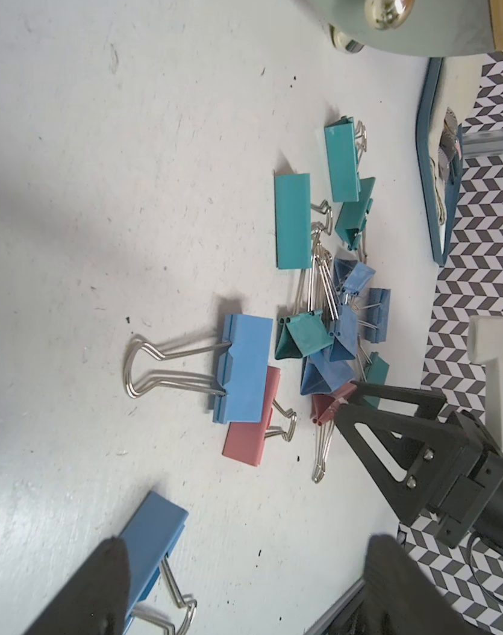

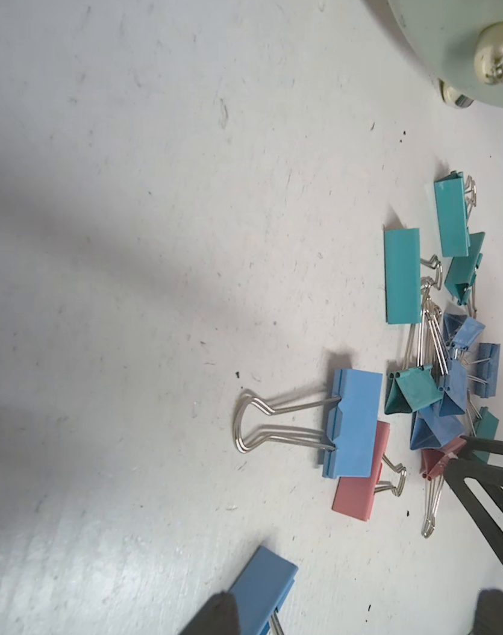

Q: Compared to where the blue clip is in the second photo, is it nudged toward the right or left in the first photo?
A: left
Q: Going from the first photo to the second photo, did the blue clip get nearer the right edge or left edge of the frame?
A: right edge
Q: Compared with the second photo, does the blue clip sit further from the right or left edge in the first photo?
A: right
